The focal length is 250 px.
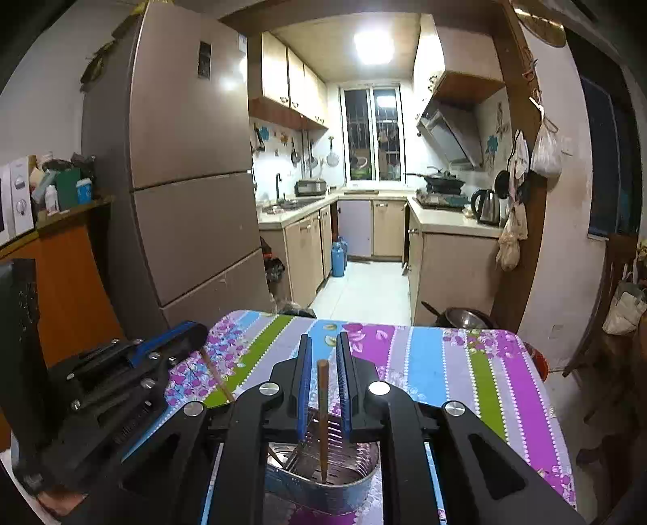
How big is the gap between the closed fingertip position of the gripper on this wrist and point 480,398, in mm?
382

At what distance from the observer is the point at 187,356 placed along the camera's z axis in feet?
0.45

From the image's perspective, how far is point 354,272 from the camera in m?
2.70

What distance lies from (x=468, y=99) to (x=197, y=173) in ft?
5.89

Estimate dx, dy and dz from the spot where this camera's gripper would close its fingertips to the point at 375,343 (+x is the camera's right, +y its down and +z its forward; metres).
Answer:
(0.113, 0.110, 0.383)

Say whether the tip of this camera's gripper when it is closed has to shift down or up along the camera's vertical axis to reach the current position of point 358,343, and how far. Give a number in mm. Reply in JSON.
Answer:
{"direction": "down", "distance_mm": 110}

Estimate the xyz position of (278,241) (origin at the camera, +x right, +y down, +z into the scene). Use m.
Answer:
(-0.273, -0.213, 1.526)

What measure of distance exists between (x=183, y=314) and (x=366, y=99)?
3.23 meters

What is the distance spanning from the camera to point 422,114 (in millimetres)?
1848

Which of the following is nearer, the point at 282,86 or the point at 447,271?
the point at 447,271

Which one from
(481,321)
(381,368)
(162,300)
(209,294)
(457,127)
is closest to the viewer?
(381,368)

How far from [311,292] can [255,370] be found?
1628 millimetres

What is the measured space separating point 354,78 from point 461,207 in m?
2.21

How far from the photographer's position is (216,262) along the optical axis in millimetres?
845

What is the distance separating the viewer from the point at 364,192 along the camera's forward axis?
2.84m

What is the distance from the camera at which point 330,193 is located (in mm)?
2926

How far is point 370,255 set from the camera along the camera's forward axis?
9.570ft

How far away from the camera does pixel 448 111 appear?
137.7 cm

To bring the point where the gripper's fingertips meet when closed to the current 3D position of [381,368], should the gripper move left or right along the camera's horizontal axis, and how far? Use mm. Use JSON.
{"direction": "right", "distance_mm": 112}

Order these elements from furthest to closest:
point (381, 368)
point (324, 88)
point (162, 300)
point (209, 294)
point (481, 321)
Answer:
point (324, 88)
point (481, 321)
point (209, 294)
point (162, 300)
point (381, 368)

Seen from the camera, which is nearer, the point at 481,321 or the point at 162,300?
the point at 162,300

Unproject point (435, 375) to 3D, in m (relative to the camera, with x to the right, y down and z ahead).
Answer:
(0.210, 0.185, 0.402)

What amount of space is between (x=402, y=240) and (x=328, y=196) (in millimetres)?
979

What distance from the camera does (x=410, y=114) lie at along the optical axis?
2513 millimetres

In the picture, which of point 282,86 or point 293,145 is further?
point 293,145

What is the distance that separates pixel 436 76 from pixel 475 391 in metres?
1.60

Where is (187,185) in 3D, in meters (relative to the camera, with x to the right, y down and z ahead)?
(-0.425, -0.284, 0.663)
